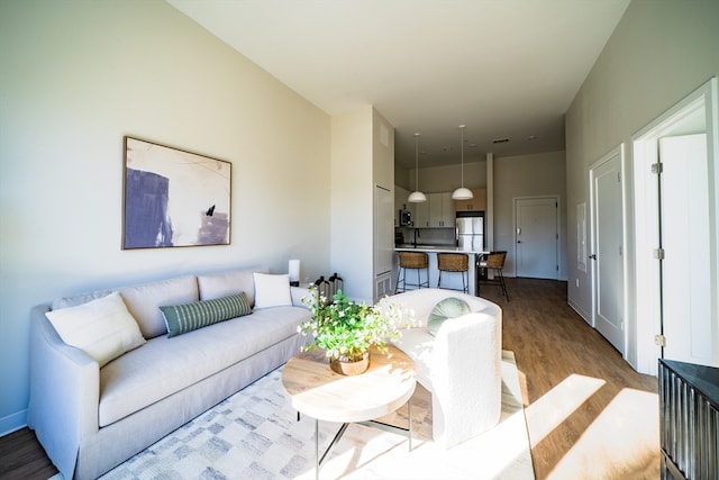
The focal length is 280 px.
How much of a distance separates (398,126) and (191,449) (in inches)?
210

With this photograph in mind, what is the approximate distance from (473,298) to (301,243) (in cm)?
271

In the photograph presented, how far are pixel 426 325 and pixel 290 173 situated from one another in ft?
9.13

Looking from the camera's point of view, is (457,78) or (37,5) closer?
(37,5)

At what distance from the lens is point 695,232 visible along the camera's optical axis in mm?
2285

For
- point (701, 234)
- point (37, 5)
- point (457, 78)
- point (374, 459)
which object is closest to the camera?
point (374, 459)

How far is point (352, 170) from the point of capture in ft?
15.4

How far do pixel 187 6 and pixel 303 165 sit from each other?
2101 mm

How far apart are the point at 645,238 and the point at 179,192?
4.20 m

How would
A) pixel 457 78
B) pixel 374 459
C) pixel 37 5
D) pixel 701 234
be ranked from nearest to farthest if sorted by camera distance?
pixel 374 459
pixel 37 5
pixel 701 234
pixel 457 78

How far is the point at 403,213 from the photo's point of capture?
7.75m

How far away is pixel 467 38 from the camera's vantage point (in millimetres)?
2971

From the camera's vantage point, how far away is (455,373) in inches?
60.7

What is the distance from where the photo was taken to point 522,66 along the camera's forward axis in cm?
348

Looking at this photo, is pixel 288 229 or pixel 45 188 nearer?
pixel 45 188

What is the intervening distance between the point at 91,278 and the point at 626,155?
4663 millimetres

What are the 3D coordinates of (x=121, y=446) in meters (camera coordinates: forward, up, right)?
(1.44, -1.07, -1.23)

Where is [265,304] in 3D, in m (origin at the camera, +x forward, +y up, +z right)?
(2.86, -0.65, -0.96)

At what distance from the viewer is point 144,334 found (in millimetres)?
2049

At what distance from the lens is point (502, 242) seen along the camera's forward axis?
7539 mm

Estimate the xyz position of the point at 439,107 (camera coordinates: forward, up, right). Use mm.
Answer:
(4555, 2161, 1310)

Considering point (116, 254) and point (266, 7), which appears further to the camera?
point (266, 7)

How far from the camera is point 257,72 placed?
3.45 meters
